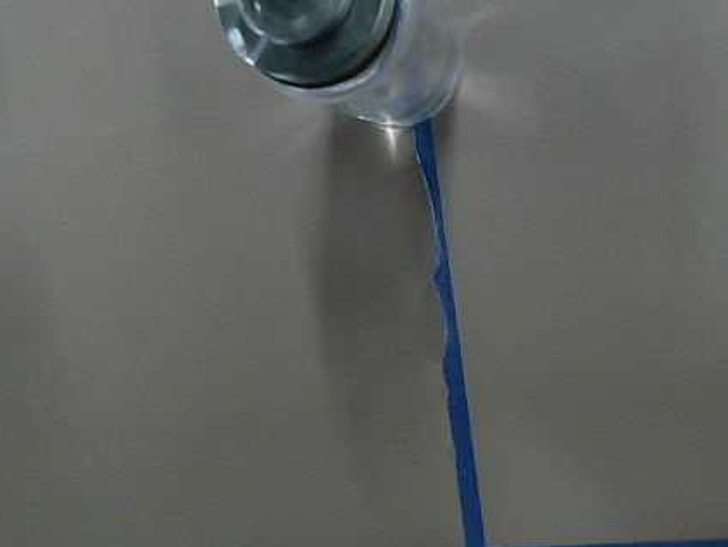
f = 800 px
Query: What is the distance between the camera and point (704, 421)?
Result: ~38.2 cm.
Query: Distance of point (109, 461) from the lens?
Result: ~44.0 cm.
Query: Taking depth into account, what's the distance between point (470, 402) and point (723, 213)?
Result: ~14.9 cm.
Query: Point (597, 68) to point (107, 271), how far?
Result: ~27.0 cm.
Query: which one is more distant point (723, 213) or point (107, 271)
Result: Point (107, 271).
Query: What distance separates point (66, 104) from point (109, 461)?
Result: ~19.4 cm.
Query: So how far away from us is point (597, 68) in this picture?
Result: ~36.7 cm.
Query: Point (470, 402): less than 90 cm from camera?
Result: Yes.
